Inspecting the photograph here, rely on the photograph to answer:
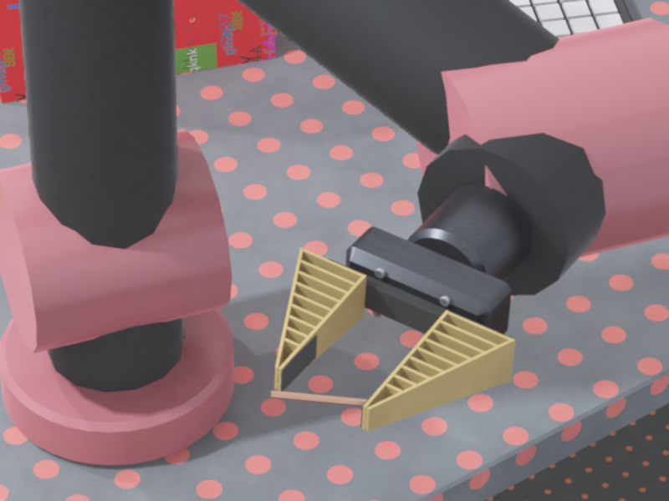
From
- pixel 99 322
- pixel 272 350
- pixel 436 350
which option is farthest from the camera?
pixel 272 350

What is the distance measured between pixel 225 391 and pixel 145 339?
0.224 ft

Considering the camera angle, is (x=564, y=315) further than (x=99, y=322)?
Yes

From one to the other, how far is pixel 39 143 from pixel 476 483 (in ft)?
1.087

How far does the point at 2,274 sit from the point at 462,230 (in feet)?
1.484

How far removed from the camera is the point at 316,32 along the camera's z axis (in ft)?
4.558

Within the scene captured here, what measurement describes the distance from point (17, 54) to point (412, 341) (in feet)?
1.155

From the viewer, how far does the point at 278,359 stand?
1.266m

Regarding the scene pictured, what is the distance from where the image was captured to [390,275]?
1306 mm

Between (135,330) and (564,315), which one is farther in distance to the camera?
(564,315)

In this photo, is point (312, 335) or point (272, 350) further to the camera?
point (272, 350)

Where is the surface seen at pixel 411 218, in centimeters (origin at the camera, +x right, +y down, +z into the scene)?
(4.9, -2.1, 185.5)

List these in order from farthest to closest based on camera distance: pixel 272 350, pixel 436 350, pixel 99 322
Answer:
pixel 272 350 → pixel 99 322 → pixel 436 350

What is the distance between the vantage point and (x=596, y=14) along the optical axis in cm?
199.1

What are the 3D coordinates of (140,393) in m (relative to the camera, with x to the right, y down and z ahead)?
(-0.113, 0.083, 1.685)

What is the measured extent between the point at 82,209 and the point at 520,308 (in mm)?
328

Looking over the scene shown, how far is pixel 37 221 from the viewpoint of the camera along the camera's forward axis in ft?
5.261

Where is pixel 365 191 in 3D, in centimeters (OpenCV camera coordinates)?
(2.0, -3.8, 187.5)

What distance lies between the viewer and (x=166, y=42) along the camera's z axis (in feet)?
5.036

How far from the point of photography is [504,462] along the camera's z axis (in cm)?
169.7

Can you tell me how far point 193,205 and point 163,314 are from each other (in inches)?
2.69

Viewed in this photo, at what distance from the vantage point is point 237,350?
5.784 feet

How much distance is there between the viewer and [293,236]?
6.042 feet
